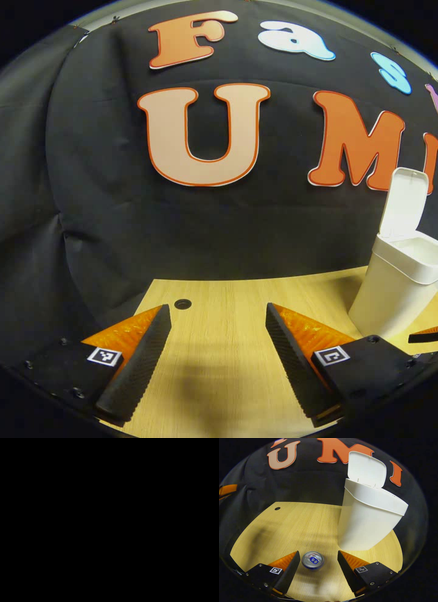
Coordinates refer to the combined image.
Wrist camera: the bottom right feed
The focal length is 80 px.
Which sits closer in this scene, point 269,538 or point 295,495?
point 269,538

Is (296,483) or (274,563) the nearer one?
(274,563)

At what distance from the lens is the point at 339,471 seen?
345 mm

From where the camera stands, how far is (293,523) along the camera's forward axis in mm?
380

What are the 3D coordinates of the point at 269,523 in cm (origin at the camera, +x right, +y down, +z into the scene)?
(-36.7, 2.6, 35.1)

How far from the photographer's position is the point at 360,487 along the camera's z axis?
0.127 metres

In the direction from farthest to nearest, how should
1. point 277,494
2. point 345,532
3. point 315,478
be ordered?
1. point 277,494
2. point 315,478
3. point 345,532

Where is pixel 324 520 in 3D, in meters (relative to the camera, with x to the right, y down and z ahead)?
(-0.022, -0.001, 0.436)

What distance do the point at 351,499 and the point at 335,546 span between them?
227 mm

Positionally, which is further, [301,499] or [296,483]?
[301,499]

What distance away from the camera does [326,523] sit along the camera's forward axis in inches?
16.16

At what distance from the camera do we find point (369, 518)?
15.5cm

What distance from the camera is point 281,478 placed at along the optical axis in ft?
1.212

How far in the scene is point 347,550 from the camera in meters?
0.280

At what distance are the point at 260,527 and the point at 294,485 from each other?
16.46 inches

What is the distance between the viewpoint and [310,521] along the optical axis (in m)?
0.410

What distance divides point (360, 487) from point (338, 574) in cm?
30.4

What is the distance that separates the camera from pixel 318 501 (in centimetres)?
56.3

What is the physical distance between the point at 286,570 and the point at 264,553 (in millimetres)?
288

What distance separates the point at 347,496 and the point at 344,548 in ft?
0.726

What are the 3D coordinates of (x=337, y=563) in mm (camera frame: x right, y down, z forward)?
(41, 187, 231)

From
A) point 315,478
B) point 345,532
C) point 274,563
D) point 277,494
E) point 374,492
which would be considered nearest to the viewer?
point 274,563

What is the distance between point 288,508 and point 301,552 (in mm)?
407
